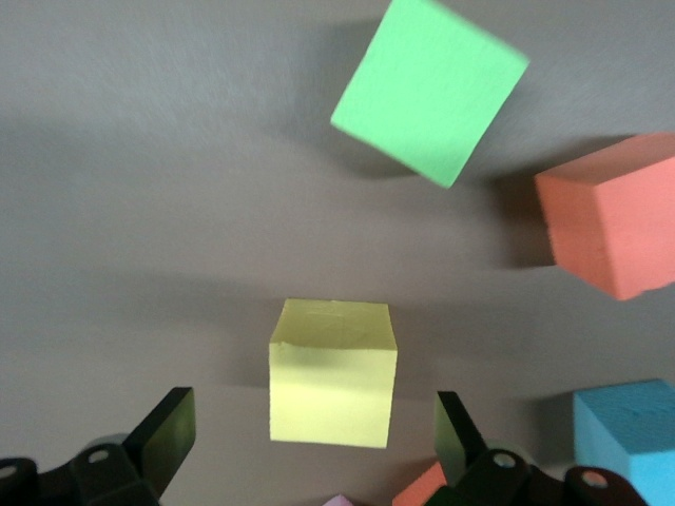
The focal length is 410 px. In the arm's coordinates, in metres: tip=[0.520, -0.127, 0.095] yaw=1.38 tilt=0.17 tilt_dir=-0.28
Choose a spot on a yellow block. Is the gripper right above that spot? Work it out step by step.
Yellow block: at (334, 371)
Going straight down, the gripper lands at: (321, 360)
Gap right in the picture ~ 0.007 m
Gap up in the picture ~ -0.007 m
Picture right, in the arm's axes = (cos(yaw), sin(yaw)) = (cos(1.38), sin(1.38)) = (0.190, 0.982)
Picture up, in the arm's axes = (-sin(yaw), cos(yaw)) = (-0.982, 0.190)
Move = gap right * picture right + gap up * picture up = 0.007 * (0.190, 0.982) + (-0.007) * (-0.982, 0.190) = (0.008, 0.006) m
New position = tip + move = (0.520, -0.127) + (0.008, 0.006) = (0.528, -0.121) m
Distance to move = sqrt(0.008**2 + 0.006**2) = 0.010 m
Lined up (within 0.02 m)? 0.010 < 0.02, so yes
